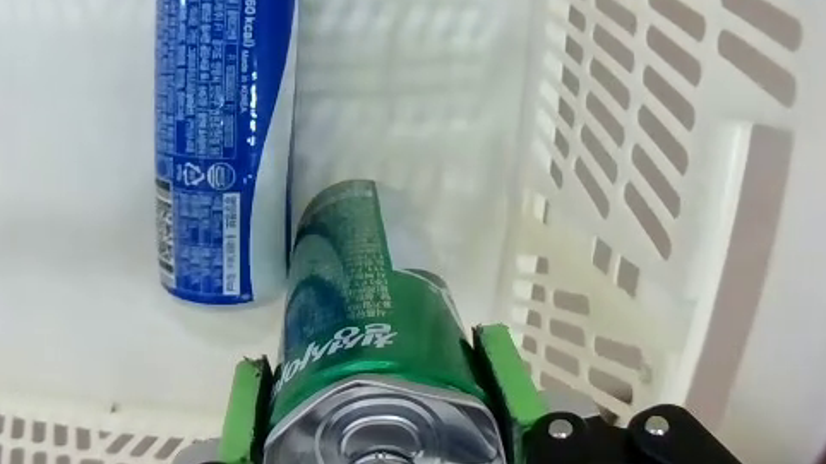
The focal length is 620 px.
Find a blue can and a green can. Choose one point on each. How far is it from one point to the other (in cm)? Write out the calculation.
Blue can: pixel (223, 110), depth ≈ 20.0 cm
Green can: pixel (372, 341), depth ≈ 11.7 cm
Offset across the image ≈ 7.0 cm
Depth offset = 20.0 − 11.7 = 8.3 cm
Straight-line distance = √(offset across the image² + depth offset²) = √(7.0² + 8.3²) = 10.9 cm
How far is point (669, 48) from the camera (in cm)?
15.2
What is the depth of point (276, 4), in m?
0.20
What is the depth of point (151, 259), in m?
0.26
